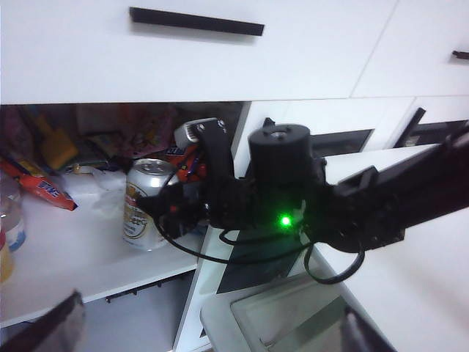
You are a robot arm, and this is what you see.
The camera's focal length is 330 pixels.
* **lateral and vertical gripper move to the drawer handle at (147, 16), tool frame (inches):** 3.4 to the left, then 2.3 up
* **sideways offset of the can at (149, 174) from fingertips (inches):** 4.4 to the left
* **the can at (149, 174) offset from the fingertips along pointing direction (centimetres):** 30.9
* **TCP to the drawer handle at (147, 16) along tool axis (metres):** 0.299
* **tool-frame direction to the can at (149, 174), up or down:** down
